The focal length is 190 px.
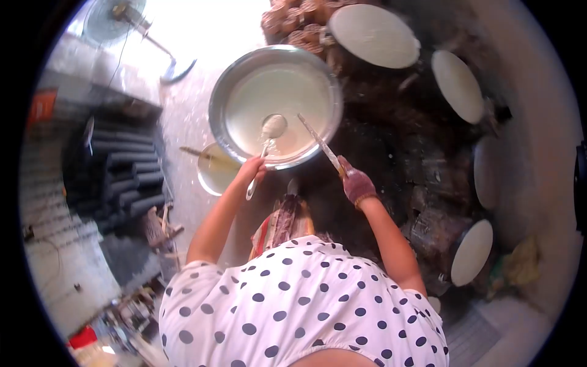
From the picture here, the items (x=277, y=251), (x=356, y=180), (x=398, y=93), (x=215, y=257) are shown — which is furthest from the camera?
(x=398, y=93)

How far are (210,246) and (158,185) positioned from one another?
146.5 cm

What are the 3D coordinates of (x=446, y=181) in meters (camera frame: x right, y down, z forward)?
(0.798, -0.036, 0.823)

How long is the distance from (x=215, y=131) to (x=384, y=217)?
69.1cm

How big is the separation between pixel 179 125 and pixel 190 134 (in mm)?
182

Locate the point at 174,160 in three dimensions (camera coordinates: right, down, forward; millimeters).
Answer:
(-1174, -250, 1384)

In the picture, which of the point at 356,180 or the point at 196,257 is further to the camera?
the point at 356,180

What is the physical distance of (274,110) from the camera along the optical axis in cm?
80.8

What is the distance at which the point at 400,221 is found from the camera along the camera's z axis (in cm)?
134.9

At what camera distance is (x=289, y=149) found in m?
0.811

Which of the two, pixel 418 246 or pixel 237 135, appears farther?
pixel 418 246

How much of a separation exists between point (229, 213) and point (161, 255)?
1506 mm

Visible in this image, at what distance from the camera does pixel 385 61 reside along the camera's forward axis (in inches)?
21.75

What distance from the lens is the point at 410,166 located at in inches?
47.29

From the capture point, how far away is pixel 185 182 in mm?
1418

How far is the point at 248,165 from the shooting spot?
0.515 m

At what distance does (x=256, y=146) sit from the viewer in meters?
0.850

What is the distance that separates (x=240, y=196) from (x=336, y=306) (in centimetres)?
35.8

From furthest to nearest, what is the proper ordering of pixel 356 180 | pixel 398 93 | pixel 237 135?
1. pixel 398 93
2. pixel 237 135
3. pixel 356 180

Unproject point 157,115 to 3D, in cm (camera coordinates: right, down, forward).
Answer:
(-141.0, -70.0, 129.2)

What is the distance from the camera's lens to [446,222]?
2.643ft

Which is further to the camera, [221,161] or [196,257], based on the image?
[221,161]

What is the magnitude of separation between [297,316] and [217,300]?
0.106 m
